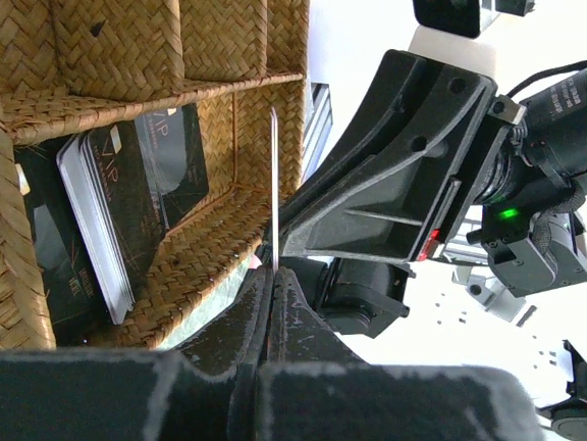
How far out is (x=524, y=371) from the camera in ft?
1.424

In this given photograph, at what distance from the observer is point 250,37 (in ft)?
0.809

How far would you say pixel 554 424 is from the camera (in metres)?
0.428

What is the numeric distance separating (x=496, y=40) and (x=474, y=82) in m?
0.039

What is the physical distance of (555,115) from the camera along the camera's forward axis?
25.0 centimetres

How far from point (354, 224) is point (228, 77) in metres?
0.116

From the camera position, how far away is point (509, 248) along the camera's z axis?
299mm

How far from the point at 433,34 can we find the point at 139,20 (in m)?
0.153

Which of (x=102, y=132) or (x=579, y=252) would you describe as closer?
(x=102, y=132)

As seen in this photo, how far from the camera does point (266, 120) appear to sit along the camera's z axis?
1.165ft

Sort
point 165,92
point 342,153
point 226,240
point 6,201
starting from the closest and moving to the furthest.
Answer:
point 6,201 < point 165,92 < point 342,153 < point 226,240

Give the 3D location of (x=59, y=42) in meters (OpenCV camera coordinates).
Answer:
(-0.099, -0.075, 0.185)

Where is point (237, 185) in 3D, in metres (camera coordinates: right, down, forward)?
(-0.046, -0.029, 0.365)

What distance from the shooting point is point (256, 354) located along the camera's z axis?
0.253ft

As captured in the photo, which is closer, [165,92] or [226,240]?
[165,92]

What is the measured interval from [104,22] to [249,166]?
7.83 inches

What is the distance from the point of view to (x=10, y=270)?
123mm

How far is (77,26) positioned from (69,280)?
104mm

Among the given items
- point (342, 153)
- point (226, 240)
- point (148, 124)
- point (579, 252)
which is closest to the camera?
point (342, 153)

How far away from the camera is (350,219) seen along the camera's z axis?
0.213m

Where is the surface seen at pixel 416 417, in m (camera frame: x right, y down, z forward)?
(0.009, 0.014, 0.031)

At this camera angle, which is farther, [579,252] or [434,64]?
[579,252]
